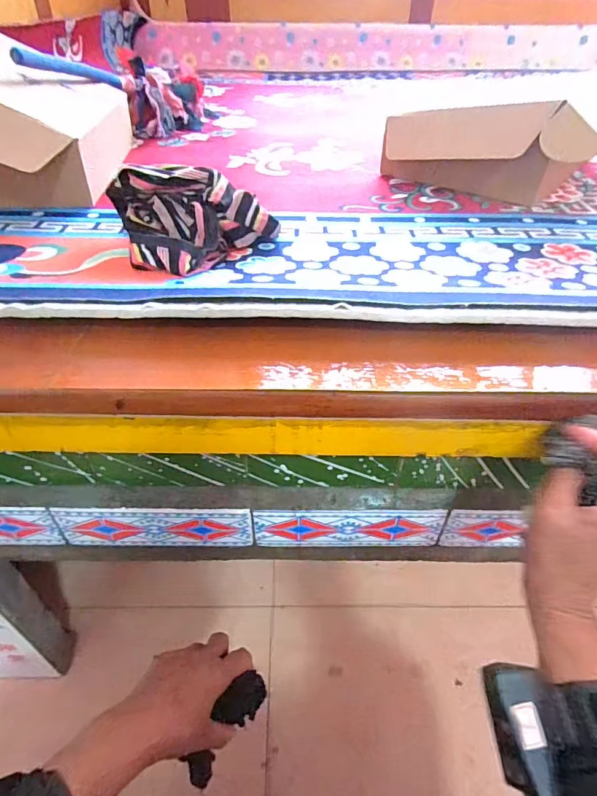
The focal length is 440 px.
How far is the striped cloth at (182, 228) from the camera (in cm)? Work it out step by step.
Endpoints: (121, 220), (279, 221)
Physical span: about 17.8 cm
Span in pixels = sqrt((279 - 121)^2 + (221 - 220)^2) = 158 px
Depth = focal length * physical span / span in pixels = 440 * 17.8 / 158 = 49.6 cm
